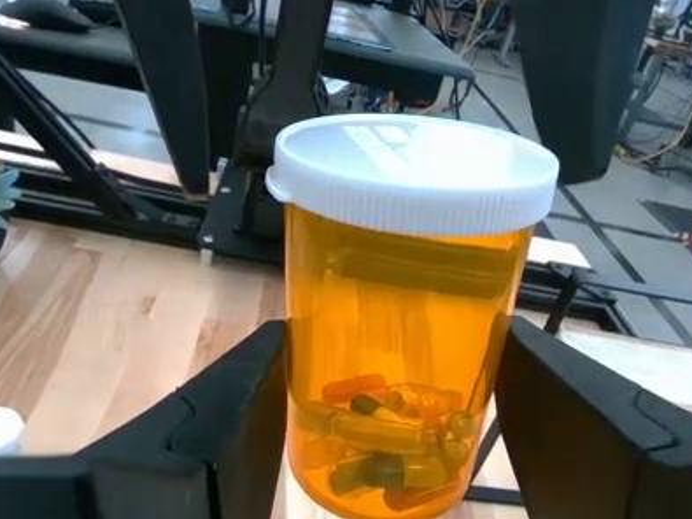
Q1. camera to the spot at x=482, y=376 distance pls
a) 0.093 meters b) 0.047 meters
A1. a

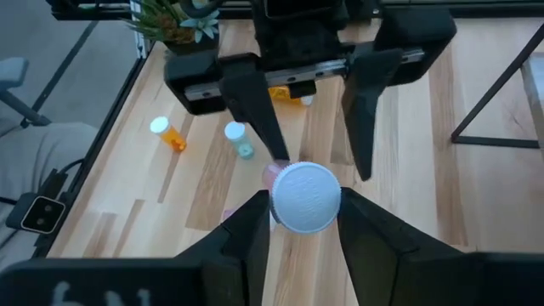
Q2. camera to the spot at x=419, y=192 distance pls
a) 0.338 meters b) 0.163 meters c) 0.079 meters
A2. a

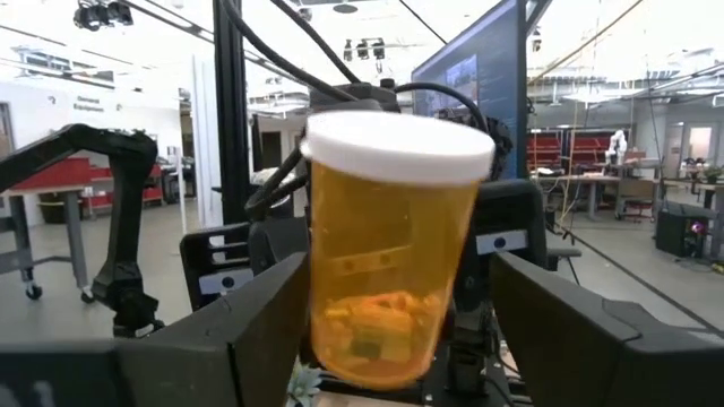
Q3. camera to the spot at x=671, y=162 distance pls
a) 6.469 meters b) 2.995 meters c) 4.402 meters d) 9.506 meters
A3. c

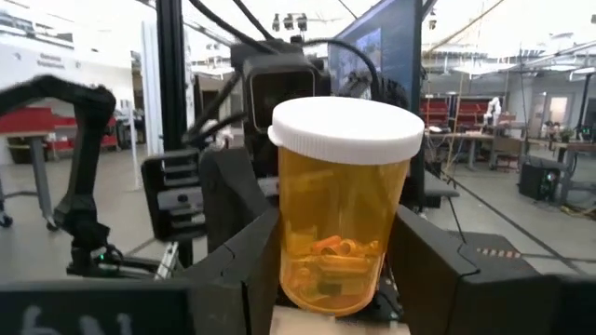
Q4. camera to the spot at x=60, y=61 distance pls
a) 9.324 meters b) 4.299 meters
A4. b

